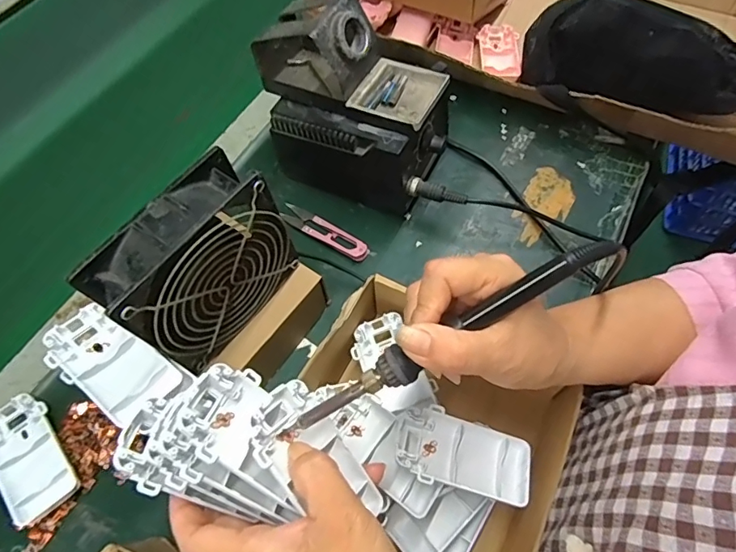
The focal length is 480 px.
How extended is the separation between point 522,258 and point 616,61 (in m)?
0.234

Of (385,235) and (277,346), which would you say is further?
(385,235)

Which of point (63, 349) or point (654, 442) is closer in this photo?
point (654, 442)

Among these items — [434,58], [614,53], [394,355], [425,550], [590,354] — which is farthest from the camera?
[434,58]

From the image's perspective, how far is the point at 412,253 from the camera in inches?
18.31

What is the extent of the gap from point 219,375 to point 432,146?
298 millimetres

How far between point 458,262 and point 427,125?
244mm

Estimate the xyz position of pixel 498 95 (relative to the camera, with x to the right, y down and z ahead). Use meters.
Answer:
(0.154, -0.213, 0.555)

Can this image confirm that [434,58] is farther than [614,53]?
Yes

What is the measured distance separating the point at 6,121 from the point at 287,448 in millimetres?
705

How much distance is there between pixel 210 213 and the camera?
0.289 meters

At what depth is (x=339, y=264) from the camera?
465mm

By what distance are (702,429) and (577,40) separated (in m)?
0.396

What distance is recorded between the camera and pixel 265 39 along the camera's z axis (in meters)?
0.416

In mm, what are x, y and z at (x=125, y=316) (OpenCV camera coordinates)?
(-132, 22, 270)

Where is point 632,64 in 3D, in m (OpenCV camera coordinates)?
(0.275, -0.219, 0.480)

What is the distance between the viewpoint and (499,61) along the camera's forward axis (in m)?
0.575

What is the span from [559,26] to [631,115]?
11.9 cm

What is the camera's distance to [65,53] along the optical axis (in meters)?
0.724

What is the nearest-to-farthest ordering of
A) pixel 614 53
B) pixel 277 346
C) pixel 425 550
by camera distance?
pixel 425 550, pixel 277 346, pixel 614 53

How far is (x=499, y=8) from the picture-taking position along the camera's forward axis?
641 millimetres

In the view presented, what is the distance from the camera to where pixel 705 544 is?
0.213 metres

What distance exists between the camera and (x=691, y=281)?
13.22 inches
